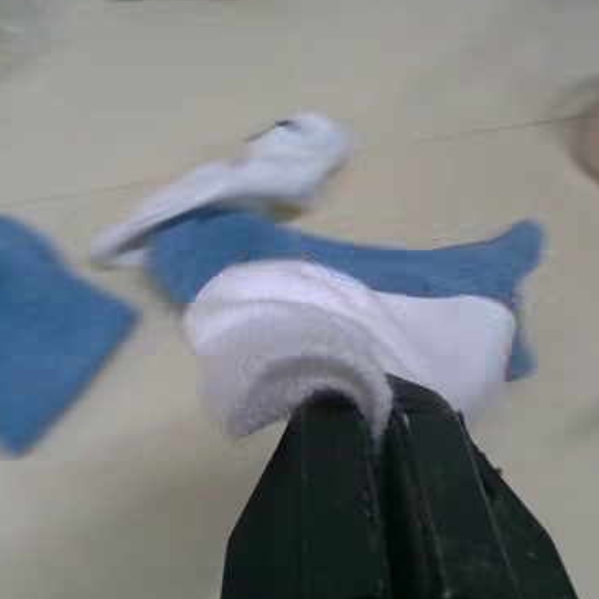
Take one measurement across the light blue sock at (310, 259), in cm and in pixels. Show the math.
Actual span ≈ 18.4 cm
Opposite edges: (148, 255), (533, 266)
Span in pixels = √((533 − 148)² + (266 − 255)²) = 385 px
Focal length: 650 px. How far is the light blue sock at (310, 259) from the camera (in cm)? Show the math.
Distance = focal length × actual span / span in pixels = 650 × 18.4 / 385 = 31.1 cm
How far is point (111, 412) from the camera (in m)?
0.253
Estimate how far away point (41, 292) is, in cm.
26.1
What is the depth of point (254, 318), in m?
0.101
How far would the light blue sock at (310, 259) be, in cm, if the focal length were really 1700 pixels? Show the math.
Distance = focal length × actual span / span in pixels = 1700 × 18.4 / 385 = 81.2 cm
